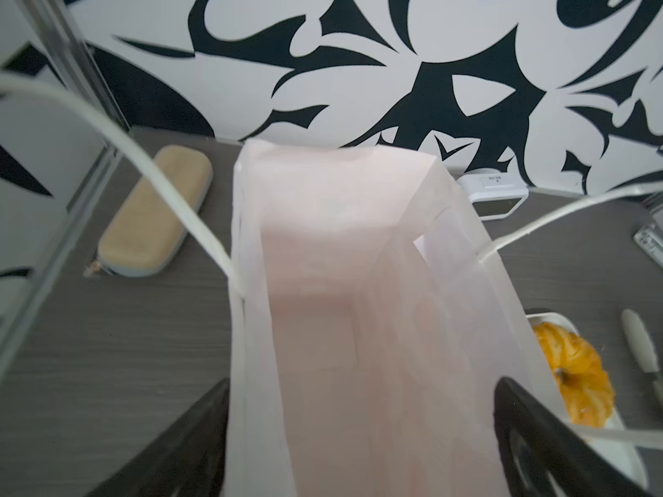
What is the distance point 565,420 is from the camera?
0.382ft

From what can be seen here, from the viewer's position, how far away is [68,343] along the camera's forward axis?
0.336 metres

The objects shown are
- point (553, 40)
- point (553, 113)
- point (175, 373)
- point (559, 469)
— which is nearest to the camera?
point (559, 469)

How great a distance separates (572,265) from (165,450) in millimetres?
643

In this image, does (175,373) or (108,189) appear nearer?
(175,373)

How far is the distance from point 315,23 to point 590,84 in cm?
45.9

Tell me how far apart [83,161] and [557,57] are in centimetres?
75.3

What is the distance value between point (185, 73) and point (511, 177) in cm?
55.4

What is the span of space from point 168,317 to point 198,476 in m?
0.314

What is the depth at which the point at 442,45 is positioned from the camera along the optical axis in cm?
38.2

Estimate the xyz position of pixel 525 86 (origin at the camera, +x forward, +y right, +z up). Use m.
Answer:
(0.419, 0.324, 0.254)

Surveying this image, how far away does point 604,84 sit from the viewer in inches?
15.98

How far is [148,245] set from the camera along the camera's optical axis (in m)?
0.355

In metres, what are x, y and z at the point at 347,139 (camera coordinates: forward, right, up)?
(0.520, 0.034, 0.194)

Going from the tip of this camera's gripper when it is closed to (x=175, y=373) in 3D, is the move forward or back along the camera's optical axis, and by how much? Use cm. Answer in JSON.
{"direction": "forward", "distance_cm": 23.9}

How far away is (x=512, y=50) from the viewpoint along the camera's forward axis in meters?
0.378

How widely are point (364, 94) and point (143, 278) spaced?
0.402m

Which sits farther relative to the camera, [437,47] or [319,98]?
[319,98]

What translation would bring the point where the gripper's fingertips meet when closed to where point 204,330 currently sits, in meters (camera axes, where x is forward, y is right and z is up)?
(0.261, -0.160, -0.043)

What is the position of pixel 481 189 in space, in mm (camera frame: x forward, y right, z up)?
(425, 246, 90)

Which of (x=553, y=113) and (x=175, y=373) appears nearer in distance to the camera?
(x=175, y=373)

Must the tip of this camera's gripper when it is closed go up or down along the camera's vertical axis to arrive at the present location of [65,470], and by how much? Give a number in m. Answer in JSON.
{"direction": "down", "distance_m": 0.140}

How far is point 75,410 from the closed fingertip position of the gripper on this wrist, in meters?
0.352

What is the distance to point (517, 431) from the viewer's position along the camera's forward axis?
0.080m

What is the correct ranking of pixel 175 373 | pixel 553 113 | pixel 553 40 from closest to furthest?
1. pixel 175 373
2. pixel 553 40
3. pixel 553 113

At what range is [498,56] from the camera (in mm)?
386

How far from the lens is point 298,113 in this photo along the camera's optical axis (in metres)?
0.482
